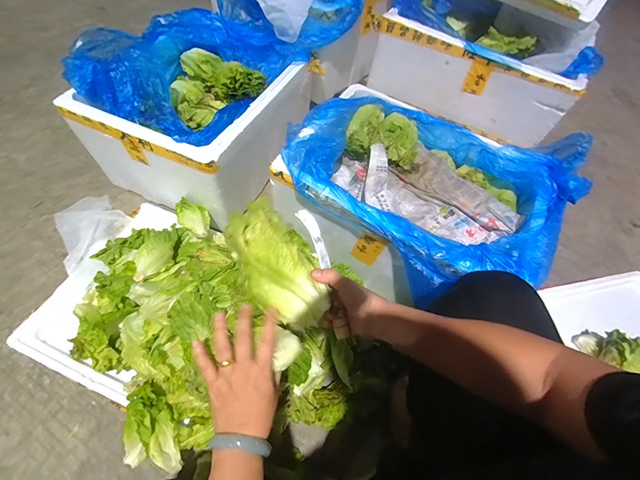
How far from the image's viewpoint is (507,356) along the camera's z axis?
1.096 ft

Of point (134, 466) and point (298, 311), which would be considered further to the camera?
point (134, 466)

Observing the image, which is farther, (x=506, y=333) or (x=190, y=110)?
(x=190, y=110)

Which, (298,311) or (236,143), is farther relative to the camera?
(236,143)

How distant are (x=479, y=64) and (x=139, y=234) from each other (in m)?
1.027

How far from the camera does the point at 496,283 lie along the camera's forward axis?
0.459 meters

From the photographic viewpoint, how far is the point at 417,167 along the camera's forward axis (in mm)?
811

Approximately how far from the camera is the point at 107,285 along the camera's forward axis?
2.061 feet

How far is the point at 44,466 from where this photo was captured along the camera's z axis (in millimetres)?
591

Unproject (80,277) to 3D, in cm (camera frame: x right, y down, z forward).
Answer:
(-59.1, 9.4, 72.8)

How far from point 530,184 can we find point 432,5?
2.087 feet

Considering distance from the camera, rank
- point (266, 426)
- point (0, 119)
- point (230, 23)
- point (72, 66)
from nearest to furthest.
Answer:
point (266, 426), point (72, 66), point (230, 23), point (0, 119)

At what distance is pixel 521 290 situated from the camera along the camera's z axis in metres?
0.443

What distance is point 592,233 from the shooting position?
1.119 m

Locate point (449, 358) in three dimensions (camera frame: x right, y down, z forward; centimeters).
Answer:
(16.3, 15.1, 37.4)

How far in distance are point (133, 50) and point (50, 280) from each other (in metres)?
0.645

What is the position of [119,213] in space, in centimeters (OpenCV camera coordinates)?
(-56.6, -7.5, 83.5)

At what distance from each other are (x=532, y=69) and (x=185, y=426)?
46.93 inches

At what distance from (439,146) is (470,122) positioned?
249 millimetres

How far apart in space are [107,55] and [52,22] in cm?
143.6

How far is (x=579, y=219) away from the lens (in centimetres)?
116.1

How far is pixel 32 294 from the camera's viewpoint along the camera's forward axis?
75.4 cm

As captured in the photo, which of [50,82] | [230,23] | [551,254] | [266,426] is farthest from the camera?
[50,82]
